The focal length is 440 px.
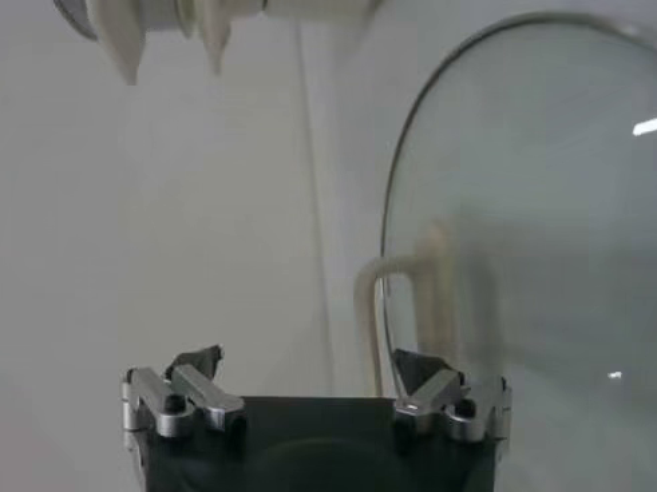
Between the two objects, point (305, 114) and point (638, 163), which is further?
point (305, 114)

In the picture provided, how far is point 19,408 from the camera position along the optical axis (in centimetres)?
56.8

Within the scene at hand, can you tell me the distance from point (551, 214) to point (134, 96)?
0.57m

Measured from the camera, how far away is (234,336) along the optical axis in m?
0.61

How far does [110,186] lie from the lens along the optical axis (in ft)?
1.92

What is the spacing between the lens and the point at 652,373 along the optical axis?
0.524ft

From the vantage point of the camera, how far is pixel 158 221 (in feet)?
1.95

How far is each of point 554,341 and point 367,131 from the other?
244 mm

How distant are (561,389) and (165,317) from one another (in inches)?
20.37

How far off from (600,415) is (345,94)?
342mm

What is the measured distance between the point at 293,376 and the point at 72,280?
13.23 inches

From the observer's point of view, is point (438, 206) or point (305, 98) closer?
point (438, 206)

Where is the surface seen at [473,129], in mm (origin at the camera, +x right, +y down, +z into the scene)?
(76, -62, 242)

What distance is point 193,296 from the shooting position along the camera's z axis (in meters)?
0.60

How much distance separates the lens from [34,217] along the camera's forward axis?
570 millimetres

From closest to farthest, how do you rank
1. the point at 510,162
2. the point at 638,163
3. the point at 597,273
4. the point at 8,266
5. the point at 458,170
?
the point at 638,163, the point at 597,273, the point at 510,162, the point at 458,170, the point at 8,266

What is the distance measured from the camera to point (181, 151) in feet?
1.97

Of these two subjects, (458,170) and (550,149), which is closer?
(550,149)

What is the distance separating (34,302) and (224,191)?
0.30 metres

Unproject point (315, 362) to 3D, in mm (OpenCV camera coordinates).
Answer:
(-21, 166, 627)

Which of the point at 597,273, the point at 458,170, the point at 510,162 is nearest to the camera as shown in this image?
the point at 597,273

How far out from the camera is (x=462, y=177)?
0.26 m

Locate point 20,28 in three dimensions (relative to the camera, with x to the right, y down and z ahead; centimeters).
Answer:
(-42.1, -29.8, 56.3)
